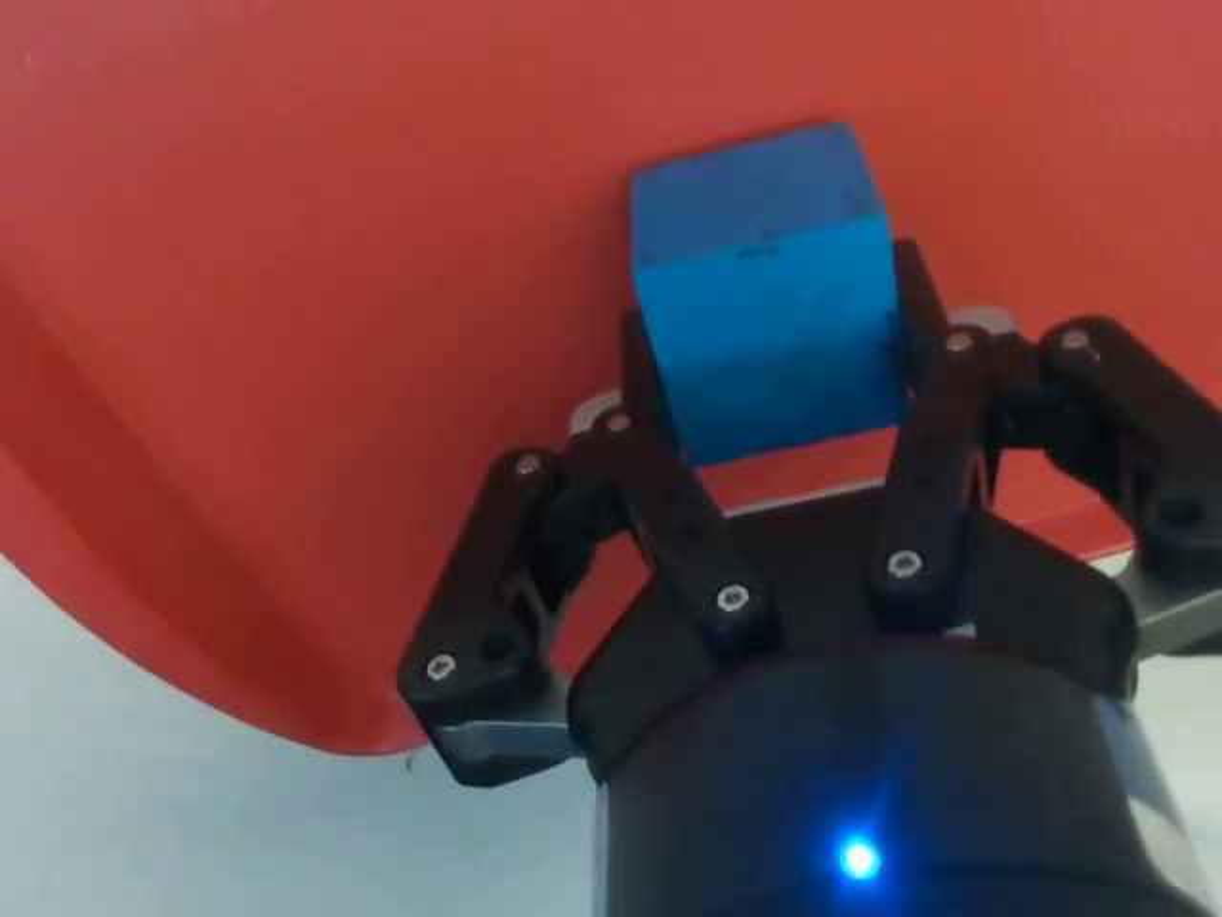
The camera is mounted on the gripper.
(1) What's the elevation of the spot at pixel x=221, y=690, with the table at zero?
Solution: approx. 1.1 inches
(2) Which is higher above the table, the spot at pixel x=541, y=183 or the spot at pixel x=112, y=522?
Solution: the spot at pixel x=112, y=522
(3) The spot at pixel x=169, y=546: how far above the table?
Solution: approx. 0.7 inches
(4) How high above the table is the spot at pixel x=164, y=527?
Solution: approx. 0.6 inches
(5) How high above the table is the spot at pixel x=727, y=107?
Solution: approx. 0.0 inches
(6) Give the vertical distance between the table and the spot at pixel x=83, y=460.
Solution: approx. 0.7 inches
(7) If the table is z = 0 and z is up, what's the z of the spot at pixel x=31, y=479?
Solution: approx. 1.2 inches
